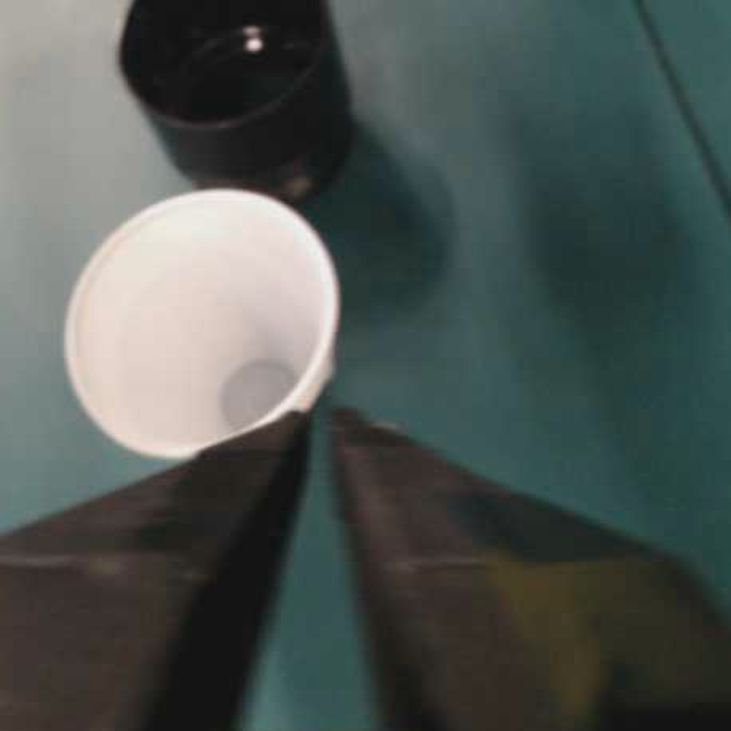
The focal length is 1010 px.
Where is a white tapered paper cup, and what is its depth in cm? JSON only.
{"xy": [203, 321], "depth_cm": 33.2}
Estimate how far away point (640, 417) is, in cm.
32.4
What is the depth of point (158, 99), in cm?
34.7
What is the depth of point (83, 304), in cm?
29.5
